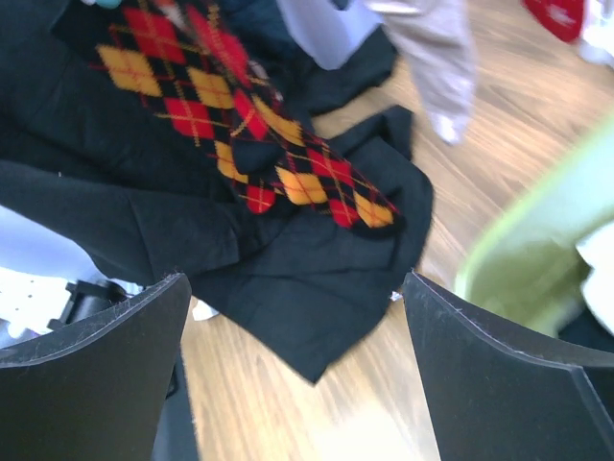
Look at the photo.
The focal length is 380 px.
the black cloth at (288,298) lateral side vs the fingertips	Left.
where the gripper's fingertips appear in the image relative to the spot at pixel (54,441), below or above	Above.
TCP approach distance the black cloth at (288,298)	16.3 cm.
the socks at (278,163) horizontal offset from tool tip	1.9 cm left.
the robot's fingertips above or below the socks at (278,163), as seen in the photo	Below.
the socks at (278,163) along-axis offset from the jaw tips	16.8 cm.
